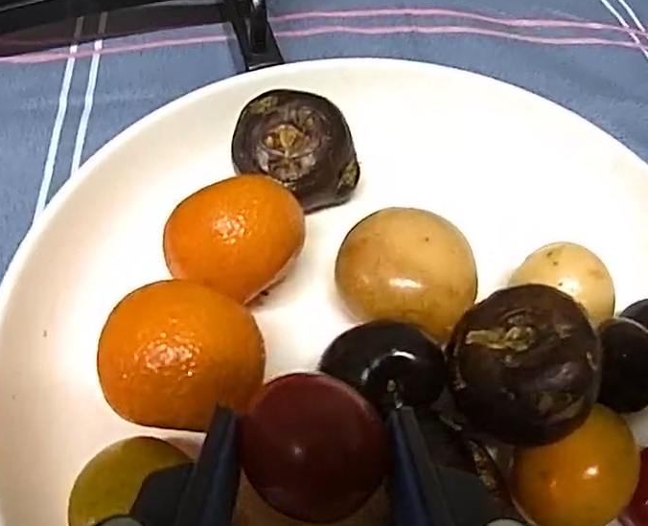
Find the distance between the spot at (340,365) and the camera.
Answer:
Along the camera's viewing axis, the spot at (340,365) is 15.2 cm out.
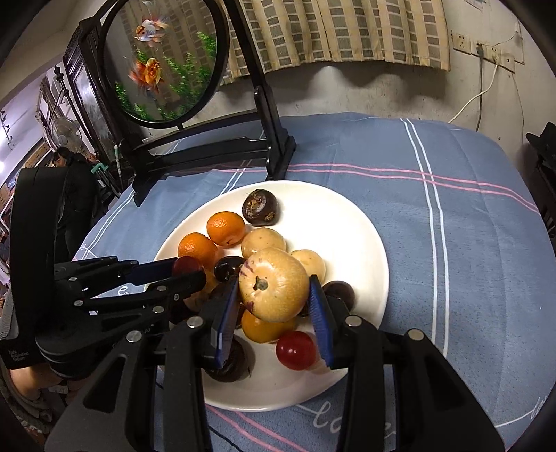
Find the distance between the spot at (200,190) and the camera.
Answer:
Along the camera's viewing axis, the spot at (200,190) is 36.7 cm out.
